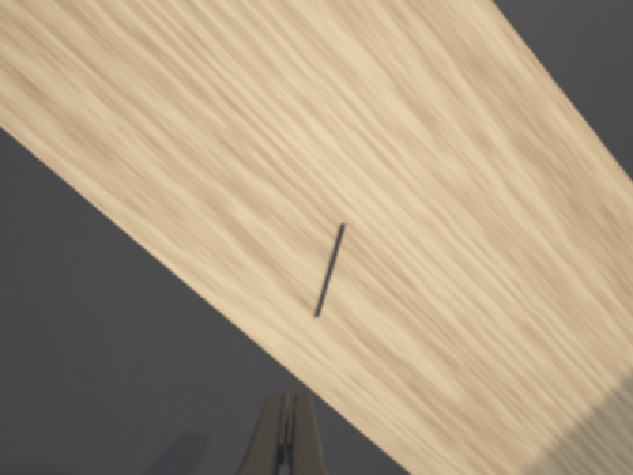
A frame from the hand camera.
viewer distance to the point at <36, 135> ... 8.3 inches
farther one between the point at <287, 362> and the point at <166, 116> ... the point at <287, 362>
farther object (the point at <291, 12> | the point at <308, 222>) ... the point at <308, 222>
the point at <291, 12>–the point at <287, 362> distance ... 7.9 inches
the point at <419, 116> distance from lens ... 8.2 inches
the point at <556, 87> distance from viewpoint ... 8.0 inches
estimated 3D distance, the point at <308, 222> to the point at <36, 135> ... 6.1 inches
